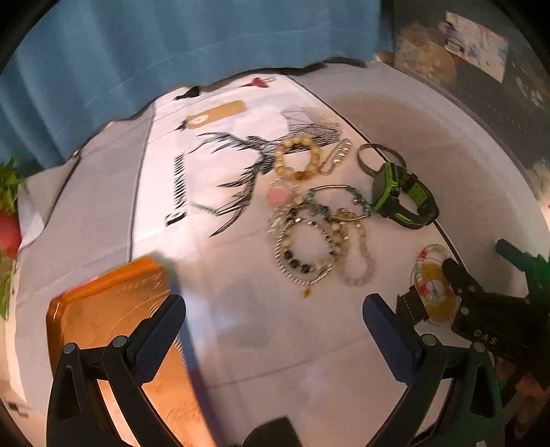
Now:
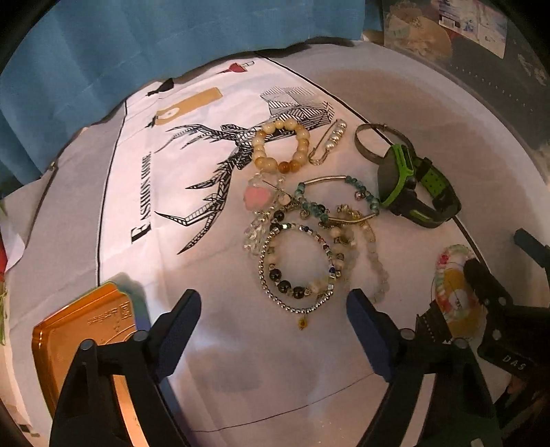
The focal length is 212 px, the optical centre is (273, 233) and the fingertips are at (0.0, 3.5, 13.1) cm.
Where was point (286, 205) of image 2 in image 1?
[299, 204]
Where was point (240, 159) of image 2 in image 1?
[264, 166]
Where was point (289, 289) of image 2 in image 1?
[298, 266]
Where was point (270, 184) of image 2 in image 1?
[287, 188]
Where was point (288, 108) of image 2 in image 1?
[304, 126]
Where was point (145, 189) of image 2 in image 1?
[179, 183]
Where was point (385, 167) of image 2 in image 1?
[378, 179]
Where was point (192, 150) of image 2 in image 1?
[222, 154]
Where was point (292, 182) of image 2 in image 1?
[305, 187]
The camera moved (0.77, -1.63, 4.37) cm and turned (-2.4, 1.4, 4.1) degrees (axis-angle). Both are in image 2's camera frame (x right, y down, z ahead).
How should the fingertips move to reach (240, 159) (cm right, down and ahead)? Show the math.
Same point in image 1: (264, 166)
Lens distortion: too large to triangulate
Depth ~ 18.5 cm
Right of the camera ~ -3.0 cm
Down from the camera ~ -6.8 cm
Offset = (right, down, depth) - fingertips = (-3.0, -6.8, 18.5) - (0.0, 3.5, 13.1) = (-3.0, -10.3, 5.4) cm
Would closing now pinch that exact spot? no
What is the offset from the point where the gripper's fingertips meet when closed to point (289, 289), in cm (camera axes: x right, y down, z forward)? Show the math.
Same point in image 1: (298, 266)
Lens distortion: small
Corrected for the turn = (298, 266) rotated by (2.4, -1.4, -4.1) degrees = (295, 255)
Parallax in y = 255 - 289 = -34 px
Pixels from centre = 255 - 233 = 22 px
Depth = (focal length * move down - pixels from centre * move ahead) / parallax = (212 * (-1.63) - 22 * 4.37) / (-34) = (-345.56 - 96.14) / (-34) = -441.7 / (-34) = 13.0 cm
Right of the camera = (x - centre x) * depth / focal length = (289 - 273) * 13.0 / 212 = 1.0 cm
Down from the camera = (y - centre y) * depth / focal length = (289 - 233) * 13.0 / 212 = 3.4 cm
Offset = (right, down, depth) - fingertips = (1.0, 3.4, 13.0) - (0.0, 3.5, 13.1) = (1.0, -0.1, -0.1) cm
Would closing now pinch that exact spot? yes
